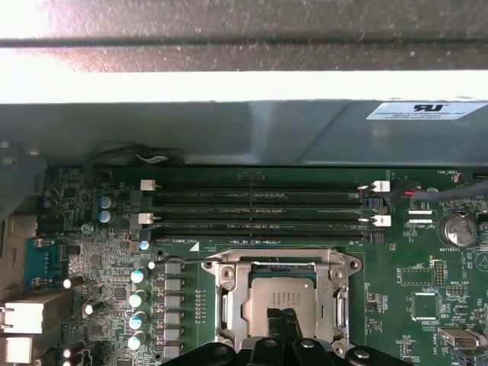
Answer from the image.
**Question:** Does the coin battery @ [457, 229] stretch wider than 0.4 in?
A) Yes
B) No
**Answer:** A)

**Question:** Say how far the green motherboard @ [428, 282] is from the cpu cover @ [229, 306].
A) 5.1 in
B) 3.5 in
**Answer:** A)

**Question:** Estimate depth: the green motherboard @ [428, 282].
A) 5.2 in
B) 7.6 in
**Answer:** B)

